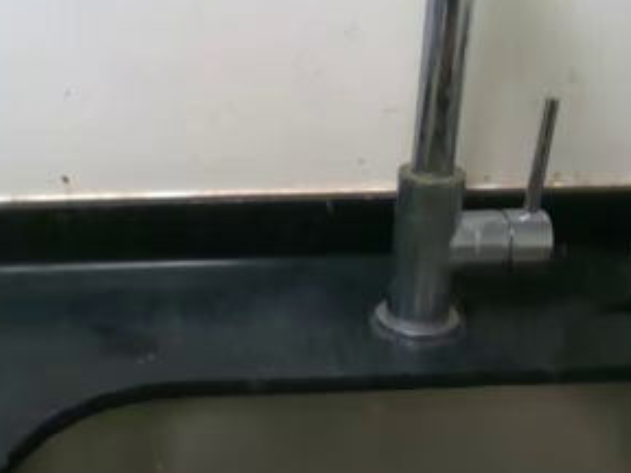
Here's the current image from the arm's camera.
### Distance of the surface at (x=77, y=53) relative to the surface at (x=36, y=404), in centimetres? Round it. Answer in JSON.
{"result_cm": 22}

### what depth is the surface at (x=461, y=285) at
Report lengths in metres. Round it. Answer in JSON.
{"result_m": 0.46}

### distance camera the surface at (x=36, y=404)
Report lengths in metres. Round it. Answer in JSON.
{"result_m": 0.35}

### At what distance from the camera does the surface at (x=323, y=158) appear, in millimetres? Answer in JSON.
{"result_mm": 490}

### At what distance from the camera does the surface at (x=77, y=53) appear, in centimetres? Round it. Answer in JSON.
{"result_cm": 45}

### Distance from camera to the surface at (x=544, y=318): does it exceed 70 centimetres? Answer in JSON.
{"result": false}

